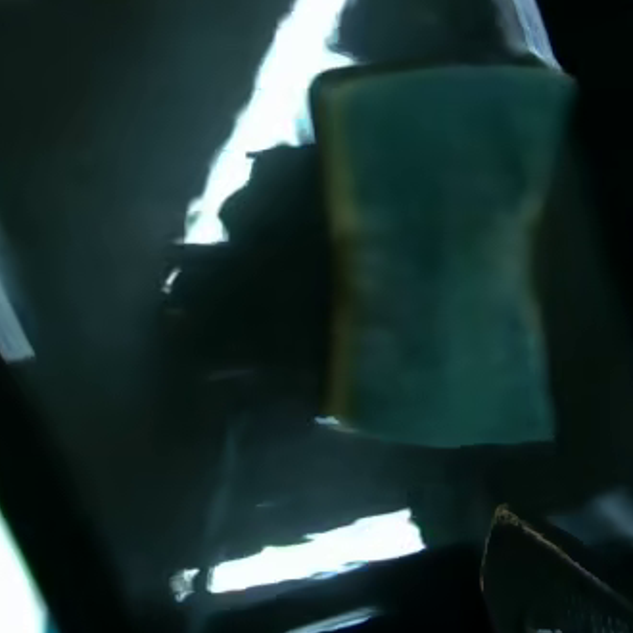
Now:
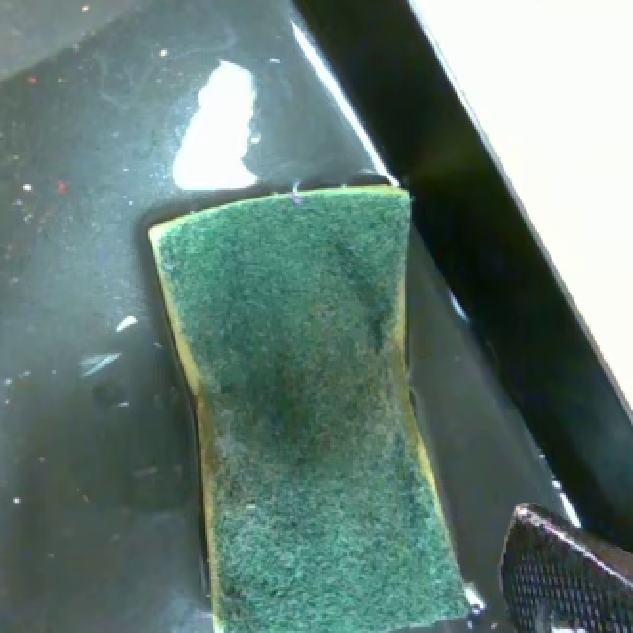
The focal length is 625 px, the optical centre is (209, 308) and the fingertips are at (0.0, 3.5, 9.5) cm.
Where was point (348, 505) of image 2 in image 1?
[463, 343]
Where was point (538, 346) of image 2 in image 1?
out of view
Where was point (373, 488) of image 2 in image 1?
[487, 331]
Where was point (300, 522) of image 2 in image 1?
[419, 352]
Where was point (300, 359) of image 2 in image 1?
[444, 218]
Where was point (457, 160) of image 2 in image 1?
[627, 57]
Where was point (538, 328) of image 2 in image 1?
out of view
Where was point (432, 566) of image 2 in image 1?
[526, 400]
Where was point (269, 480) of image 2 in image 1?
[400, 315]
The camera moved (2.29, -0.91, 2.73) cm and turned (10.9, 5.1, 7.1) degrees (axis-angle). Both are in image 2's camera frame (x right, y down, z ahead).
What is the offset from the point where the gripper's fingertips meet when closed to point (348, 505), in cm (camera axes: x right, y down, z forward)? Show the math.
Match in image 1: (463, 343)
Lens distortion: small
Corrected for the turn = (463, 343) rotated by (-10.9, -5.1, -7.1) degrees = (415, 433)
Disparity in y = 433 - 505 = -72 px
Pixels from centre = 433 - 308 = 125 px
Depth = (focal length * move down - pixels from centre * move ahead) / disparity = (625 * (-0.91) - 125 * 2.73) / (-72) = (-568.75 - 341.25) / (-72) = -910 / (-72) = 12.6 cm
Right of the camera = (x - centre x) * depth / focal length = (348 - 209) * 12.6 / 625 = 2.8 cm
Down from the camera = (y - centre y) * depth / focal length = (505 - 308) * 12.6 / 625 = 4.0 cm
Offset = (right, down, depth) - fingertips = (2.8, 4.0, 12.6) - (0.0, 3.5, 9.5) = (2.8, 0.5, 3.1) cm
Would closing now pinch that exact spot? no
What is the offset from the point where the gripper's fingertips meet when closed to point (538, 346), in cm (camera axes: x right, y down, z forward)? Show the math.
Match in image 1: out of view, so can't triangulate
Depth: about 12.8 cm
Right of the camera = (x - centre x) * depth / focal length = (538 - 209) * 12.8 / 625 = 6.7 cm
Down from the camera = (y - centre y) * depth / focal length = (346 - 308) * 12.8 / 625 = 0.8 cm
Offset = (right, down, depth) - fingertips = (6.7, 0.8, 12.8) - (0.0, 3.5, 9.5) = (6.7, -2.7, 3.3) cm
Would closing now pinch that exact spot? no
